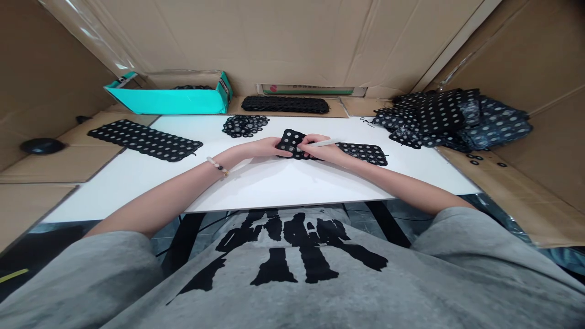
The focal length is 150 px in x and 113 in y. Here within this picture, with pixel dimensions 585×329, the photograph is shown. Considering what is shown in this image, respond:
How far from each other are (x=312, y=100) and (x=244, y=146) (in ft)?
1.346

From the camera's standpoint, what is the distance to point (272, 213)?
1.118 feet

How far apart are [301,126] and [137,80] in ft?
1.896

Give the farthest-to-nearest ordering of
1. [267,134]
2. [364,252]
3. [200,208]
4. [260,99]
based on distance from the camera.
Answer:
[260,99] → [267,134] → [200,208] → [364,252]

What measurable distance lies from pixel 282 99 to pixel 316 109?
14.2cm

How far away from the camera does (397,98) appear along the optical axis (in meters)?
0.622

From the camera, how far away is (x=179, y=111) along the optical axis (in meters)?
0.480

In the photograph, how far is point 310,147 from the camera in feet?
1.122

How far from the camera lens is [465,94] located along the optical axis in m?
0.416

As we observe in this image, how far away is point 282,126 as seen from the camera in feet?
1.610

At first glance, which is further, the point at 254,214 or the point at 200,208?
the point at 254,214

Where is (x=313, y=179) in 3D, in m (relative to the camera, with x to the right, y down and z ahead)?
(0.035, 0.050, 0.338)

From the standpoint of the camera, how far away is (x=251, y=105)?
518 millimetres

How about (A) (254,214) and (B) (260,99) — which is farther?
(B) (260,99)

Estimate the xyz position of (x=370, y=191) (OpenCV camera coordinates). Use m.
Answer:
(0.163, 0.084, 0.329)

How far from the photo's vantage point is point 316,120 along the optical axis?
530 mm

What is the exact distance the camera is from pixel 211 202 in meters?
0.290

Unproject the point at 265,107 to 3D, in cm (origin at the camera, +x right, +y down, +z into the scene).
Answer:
(-11.5, -26.0, 51.7)

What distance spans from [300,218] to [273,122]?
0.400 metres

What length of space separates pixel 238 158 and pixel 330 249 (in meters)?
0.252

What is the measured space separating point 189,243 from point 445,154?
74.0 cm

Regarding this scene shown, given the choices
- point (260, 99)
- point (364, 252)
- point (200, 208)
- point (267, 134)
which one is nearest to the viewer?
point (364, 252)
